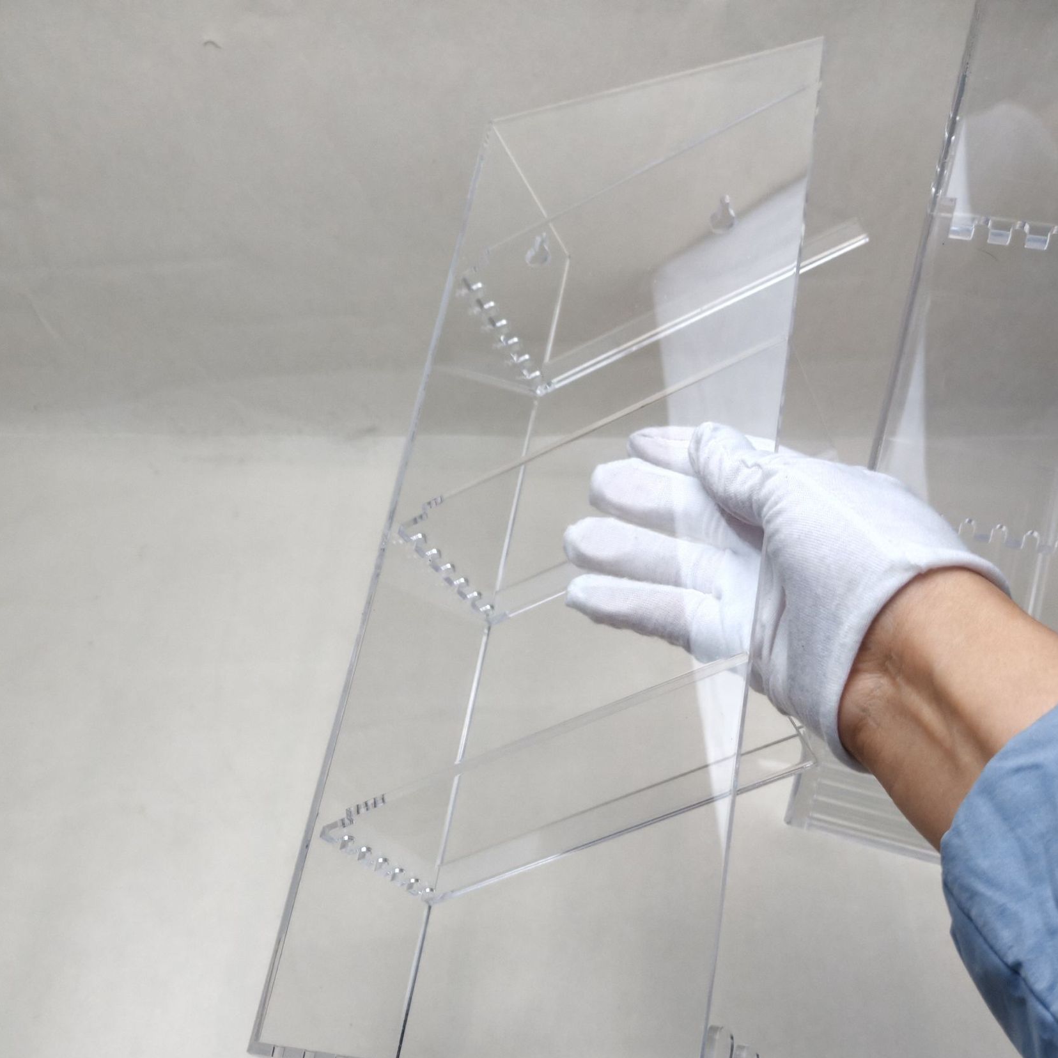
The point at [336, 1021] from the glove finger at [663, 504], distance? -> 26.0 cm
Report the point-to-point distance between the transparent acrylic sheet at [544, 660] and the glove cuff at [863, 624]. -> 19.1 cm
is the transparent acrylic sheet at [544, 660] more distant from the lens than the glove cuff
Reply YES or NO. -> YES
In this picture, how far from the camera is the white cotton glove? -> 68.6 cm
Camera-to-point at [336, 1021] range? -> 67.7 cm
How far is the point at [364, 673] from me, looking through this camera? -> 73.2 cm
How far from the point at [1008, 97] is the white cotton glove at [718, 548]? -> 23.7 cm
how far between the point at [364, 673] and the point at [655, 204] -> 27.2 cm
